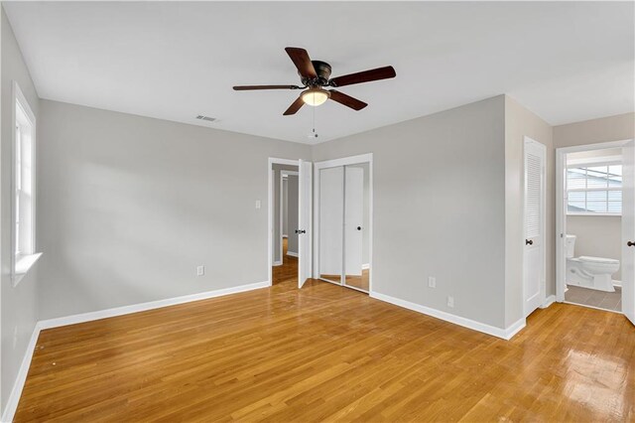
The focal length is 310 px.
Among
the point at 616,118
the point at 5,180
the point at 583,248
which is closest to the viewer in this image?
the point at 5,180

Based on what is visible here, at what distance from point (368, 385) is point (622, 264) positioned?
3717 millimetres

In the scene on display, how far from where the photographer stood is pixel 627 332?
10.6ft

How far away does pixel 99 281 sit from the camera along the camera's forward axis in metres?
3.59

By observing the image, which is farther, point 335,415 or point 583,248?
point 583,248

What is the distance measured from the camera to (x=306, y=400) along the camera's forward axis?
6.88ft

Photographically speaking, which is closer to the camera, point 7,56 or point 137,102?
point 7,56

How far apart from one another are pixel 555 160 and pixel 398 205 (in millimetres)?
2253

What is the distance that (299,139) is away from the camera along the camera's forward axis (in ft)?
17.0

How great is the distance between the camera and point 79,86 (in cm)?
297

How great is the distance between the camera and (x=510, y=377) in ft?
7.80

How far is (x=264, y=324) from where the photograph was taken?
3.45 metres

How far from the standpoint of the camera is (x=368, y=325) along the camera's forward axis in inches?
135

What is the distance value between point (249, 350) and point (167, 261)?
6.35 feet

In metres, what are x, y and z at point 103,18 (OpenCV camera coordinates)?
(-1.31, -1.19, 1.88)

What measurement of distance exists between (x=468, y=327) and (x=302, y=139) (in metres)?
3.64

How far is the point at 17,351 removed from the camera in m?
2.20

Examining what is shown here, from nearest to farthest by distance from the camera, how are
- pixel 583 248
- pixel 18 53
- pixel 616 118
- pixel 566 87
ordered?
pixel 18 53, pixel 566 87, pixel 616 118, pixel 583 248

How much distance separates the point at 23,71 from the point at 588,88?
4920 millimetres

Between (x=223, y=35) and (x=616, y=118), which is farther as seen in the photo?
(x=616, y=118)

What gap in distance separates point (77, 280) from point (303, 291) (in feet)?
9.39

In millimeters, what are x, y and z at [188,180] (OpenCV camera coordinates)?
(-1788, -432, 4227)

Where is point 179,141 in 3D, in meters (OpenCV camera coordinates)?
(-1.88, -0.95, 4.16)
